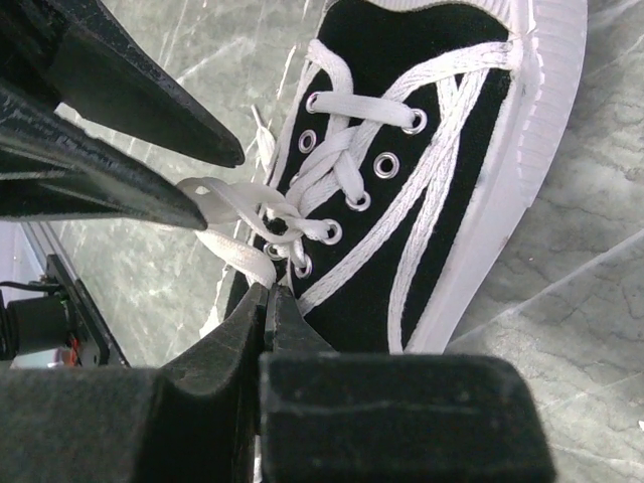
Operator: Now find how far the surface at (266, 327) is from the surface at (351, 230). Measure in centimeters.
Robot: 5.0 cm
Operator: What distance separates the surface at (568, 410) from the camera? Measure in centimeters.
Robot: 15.6 cm
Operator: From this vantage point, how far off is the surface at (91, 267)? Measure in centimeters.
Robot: 46.5 cm
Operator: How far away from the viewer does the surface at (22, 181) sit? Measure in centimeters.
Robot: 13.6 cm
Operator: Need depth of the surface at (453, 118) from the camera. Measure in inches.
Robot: 5.2 in
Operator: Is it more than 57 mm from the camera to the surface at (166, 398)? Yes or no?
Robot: no
